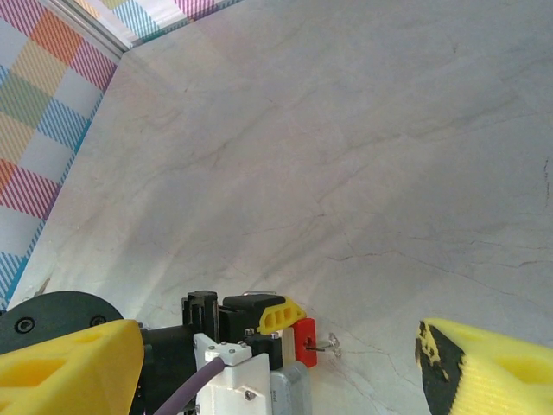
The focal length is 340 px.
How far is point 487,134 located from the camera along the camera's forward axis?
29.6 centimetres

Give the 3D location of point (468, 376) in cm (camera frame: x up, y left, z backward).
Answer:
(-3.4, -4.0, -6.9)

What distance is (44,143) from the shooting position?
0.75 metres

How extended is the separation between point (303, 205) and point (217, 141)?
19.4cm

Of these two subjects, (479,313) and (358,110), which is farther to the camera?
(358,110)

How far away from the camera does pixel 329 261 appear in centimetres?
32.9

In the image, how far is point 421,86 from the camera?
1.152 feet

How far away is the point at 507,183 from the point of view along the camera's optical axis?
0.27 meters

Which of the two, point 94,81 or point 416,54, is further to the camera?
point 94,81

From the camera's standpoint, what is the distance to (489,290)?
0.825 ft

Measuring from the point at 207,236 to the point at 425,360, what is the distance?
36.3cm

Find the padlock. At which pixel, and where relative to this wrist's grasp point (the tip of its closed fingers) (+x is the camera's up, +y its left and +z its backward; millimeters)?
(304, 340), offset (-74, -25, -187)

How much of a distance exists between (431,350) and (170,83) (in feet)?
2.19

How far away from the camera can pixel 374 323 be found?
285 mm

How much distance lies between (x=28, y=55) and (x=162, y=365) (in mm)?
810

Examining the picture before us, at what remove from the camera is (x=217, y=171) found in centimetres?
47.0

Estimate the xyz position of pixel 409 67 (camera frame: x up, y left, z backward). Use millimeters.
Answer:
(153, -150, -367)

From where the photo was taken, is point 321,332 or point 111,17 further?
point 111,17
